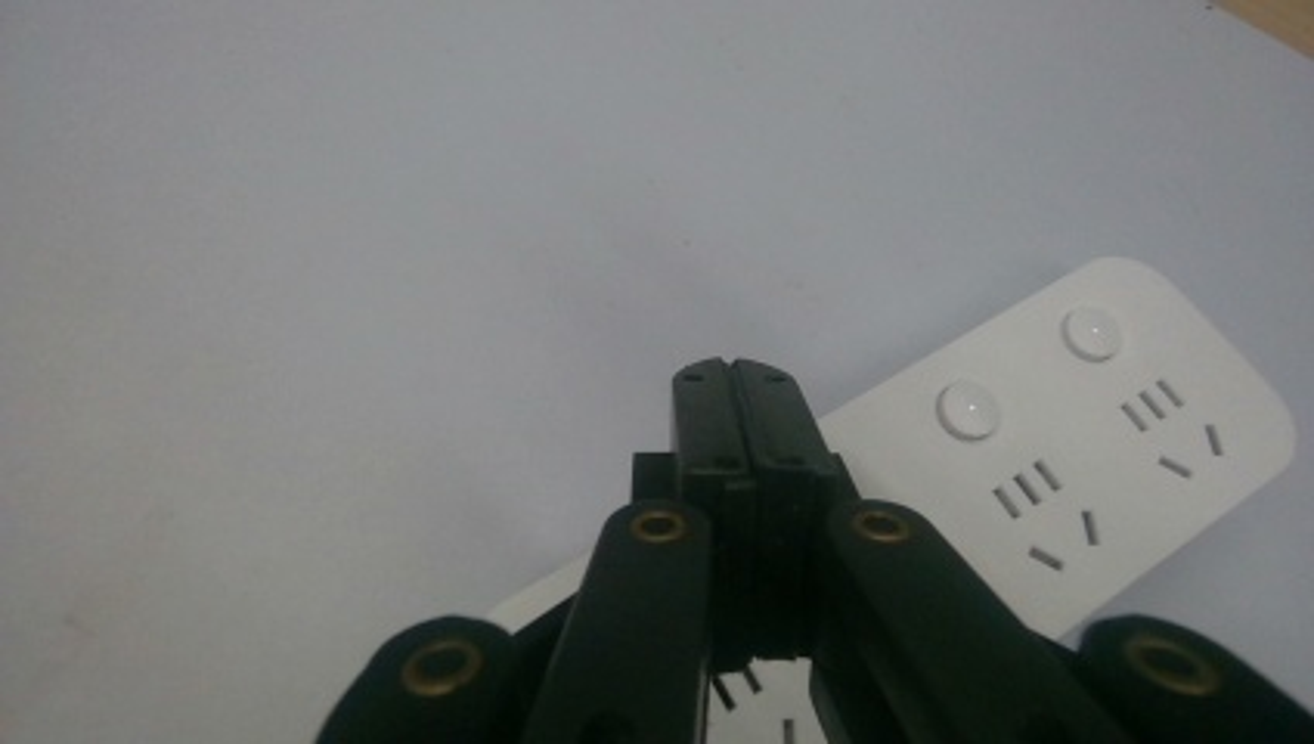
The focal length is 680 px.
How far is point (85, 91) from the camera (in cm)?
22.3
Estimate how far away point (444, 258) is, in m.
0.205
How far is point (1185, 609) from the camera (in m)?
0.177
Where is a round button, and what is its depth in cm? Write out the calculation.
Position in the image: (965, 407)
Edge pixels: (937, 410), (999, 410)
Size in the image = 999 - 937 = 62 px
Real size ~ 1.5 cm
Depth = focal length * real size / size in the image = 680 * 1.5 / 62 = 16.5 cm
